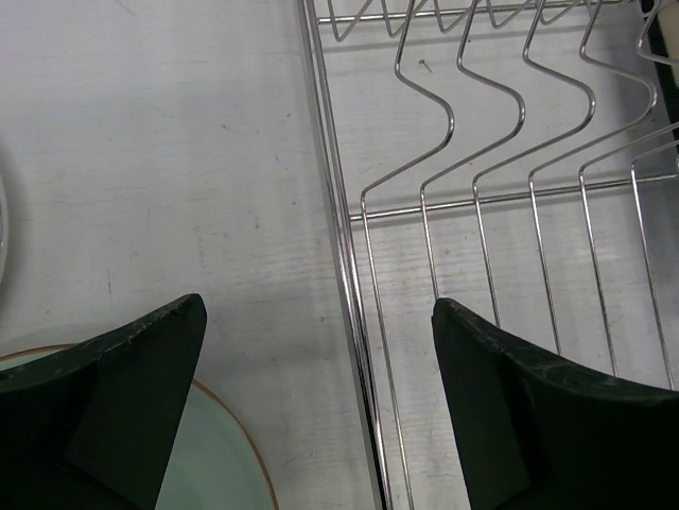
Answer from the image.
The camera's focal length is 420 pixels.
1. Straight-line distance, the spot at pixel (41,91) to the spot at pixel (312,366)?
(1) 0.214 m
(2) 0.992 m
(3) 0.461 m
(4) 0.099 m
(1) 0.214 m
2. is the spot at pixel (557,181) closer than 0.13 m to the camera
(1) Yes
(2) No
(2) No
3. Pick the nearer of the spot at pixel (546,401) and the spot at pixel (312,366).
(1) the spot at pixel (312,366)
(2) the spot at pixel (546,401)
(2) the spot at pixel (546,401)
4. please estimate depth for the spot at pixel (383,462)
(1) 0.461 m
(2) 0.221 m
(2) 0.221 m
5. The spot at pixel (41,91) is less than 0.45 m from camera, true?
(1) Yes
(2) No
(1) Yes
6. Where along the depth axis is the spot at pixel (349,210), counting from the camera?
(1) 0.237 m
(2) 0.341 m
(1) 0.237 m
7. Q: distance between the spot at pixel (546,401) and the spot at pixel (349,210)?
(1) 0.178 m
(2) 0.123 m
(1) 0.178 m
